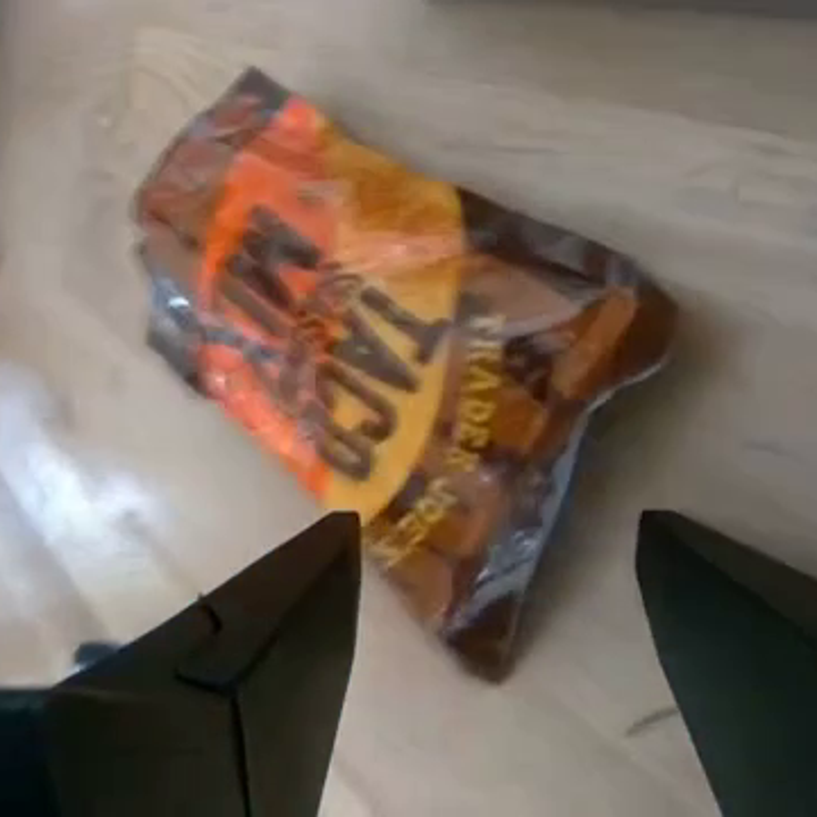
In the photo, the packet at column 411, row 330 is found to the left of the gripper.
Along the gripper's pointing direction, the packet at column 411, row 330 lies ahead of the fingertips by 1 inch.
